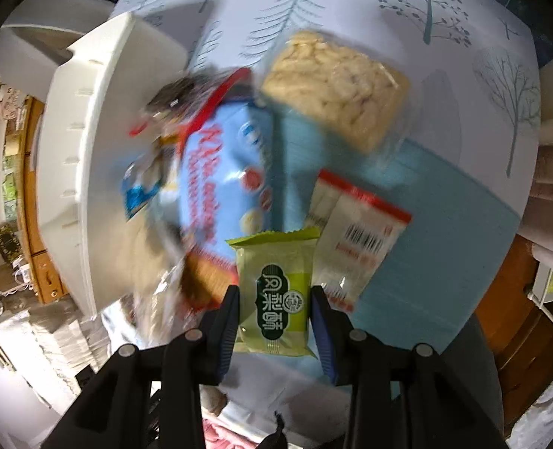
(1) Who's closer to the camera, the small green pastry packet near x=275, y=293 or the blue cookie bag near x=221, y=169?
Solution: small green pastry packet
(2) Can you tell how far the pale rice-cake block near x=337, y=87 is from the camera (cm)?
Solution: 11.5
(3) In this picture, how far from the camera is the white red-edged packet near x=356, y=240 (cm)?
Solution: 15.2
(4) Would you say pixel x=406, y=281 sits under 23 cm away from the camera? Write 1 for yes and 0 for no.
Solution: 1
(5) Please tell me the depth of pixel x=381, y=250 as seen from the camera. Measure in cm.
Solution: 14.8
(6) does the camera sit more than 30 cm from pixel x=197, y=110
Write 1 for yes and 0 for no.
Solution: 0
